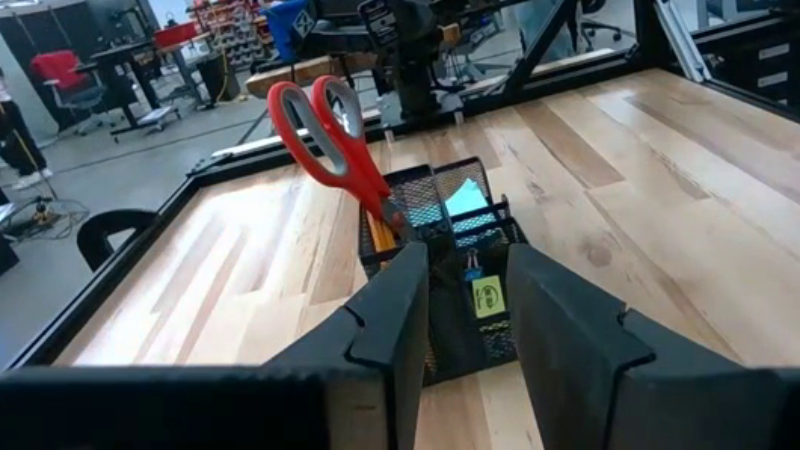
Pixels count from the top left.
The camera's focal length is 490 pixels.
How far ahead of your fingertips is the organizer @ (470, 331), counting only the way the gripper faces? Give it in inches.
5.7 in
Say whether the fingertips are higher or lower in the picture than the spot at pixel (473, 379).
higher
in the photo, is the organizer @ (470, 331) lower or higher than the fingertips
lower
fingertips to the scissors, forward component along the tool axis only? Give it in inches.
7.6 in
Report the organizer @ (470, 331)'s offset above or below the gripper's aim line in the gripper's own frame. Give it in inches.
4.9 in down
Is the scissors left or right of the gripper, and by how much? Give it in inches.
2.3 in left
